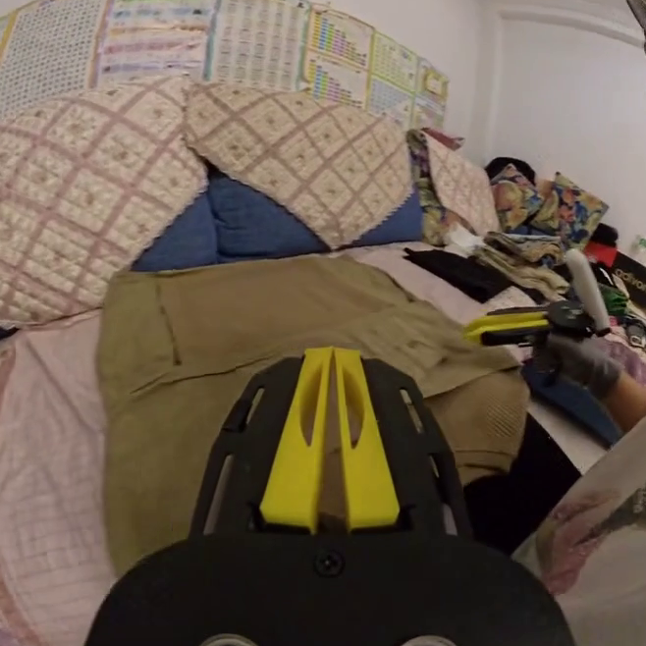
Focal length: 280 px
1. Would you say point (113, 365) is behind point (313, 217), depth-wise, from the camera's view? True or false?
false
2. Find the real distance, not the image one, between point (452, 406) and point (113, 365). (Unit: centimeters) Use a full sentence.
Taking depth into account, point (452, 406) and point (113, 365) are 76.7 centimeters apart.
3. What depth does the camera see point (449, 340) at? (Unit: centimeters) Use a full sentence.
Point (449, 340) appears at a camera distance of 76.0 centimeters.
